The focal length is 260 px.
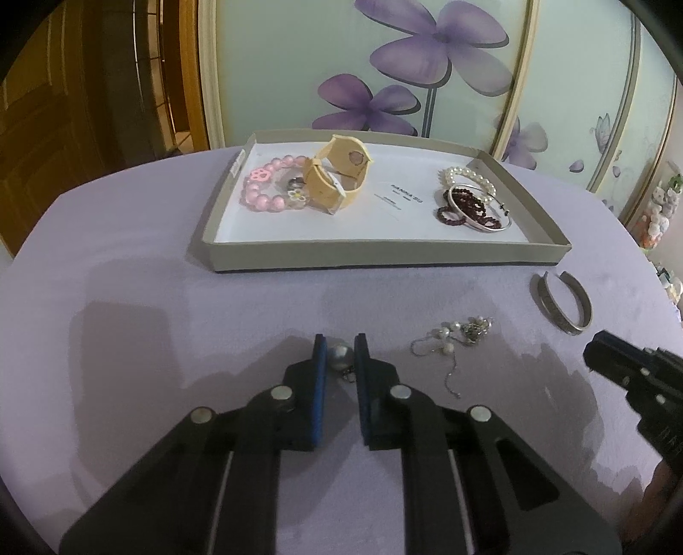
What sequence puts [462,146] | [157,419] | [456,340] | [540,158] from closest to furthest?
[157,419] → [456,340] → [462,146] → [540,158]

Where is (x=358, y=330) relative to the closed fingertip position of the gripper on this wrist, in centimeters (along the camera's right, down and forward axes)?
(1.0, -0.7, 0.9)

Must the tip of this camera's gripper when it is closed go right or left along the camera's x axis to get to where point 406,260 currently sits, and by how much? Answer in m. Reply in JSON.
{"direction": "right", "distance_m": 0.042}

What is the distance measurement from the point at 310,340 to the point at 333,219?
0.10 metres

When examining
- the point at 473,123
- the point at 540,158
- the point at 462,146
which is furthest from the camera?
the point at 540,158

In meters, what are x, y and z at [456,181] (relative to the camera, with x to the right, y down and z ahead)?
(0.130, -0.110, 0.262)

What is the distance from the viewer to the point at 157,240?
173mm

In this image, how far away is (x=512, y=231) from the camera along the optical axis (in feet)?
0.70

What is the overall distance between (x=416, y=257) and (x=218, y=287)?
125 mm

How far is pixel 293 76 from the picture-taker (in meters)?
0.46

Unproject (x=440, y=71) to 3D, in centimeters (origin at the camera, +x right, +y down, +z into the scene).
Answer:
(25.3, -52.5, 47.0)

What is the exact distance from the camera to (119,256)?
0.524ft

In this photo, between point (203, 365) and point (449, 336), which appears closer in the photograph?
point (203, 365)

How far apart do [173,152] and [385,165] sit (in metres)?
2.72

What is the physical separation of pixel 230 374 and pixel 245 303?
4.3cm

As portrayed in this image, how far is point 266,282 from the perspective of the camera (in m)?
0.15

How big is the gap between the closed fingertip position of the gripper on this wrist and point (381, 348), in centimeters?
2.2

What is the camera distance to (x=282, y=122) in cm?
55.6

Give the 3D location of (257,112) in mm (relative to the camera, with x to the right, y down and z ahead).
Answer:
(-201, -404, 521)

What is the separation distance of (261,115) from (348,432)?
66.1cm

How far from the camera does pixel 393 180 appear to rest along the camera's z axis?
0.801 ft

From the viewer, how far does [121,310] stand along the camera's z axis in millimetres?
130

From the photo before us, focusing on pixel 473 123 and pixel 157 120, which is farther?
pixel 157 120

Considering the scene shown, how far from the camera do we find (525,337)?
0.14 metres

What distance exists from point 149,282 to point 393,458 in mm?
182

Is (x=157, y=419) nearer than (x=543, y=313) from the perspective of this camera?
Yes

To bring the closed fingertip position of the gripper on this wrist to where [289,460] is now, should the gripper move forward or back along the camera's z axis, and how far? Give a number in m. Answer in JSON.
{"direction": "back", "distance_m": 0.037}
